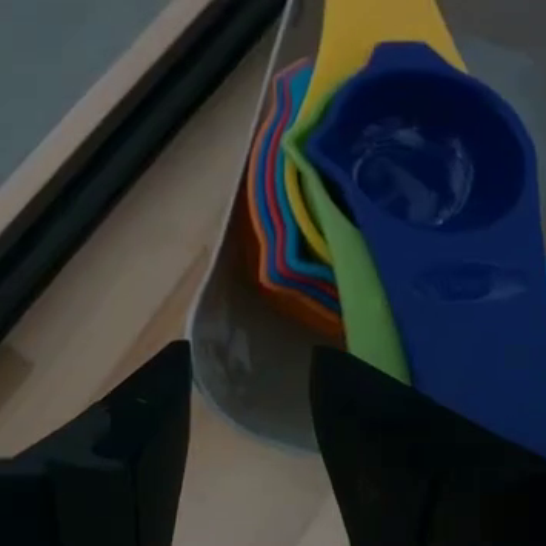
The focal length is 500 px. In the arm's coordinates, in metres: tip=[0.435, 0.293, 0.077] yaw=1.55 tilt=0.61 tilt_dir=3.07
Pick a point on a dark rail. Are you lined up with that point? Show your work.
Dark rail: pixel (71, 231)
Where the gripper would land if it went straight down: (231, 387)
Gap right in the picture ~ -0.062 m
Gap up in the picture ~ 0.058 m
Picture right, in the arm's axes = (cos(yaw), sin(yaw)) = (cos(1.55), sin(1.55)) = (0.021, 1.000)
Picture up, in the arm's axes = (-sin(yaw), cos(yaw)) = (-1.000, 0.021)
Move = gap right * picture right + gap up * picture up = -0.062 * (0.021, 1.000) + 0.058 * (-1.000, 0.021) = (-0.059, -0.061) m
New position = tip + move = (0.435, 0.293) + (-0.059, -0.061) = (0.376, 0.232) m
Length of the move = sqrt((-0.059)**2 + (-0.061)**2) = 0.085 m
Lined up (within 0.02 m)? 0.085 >= 0.02, so no
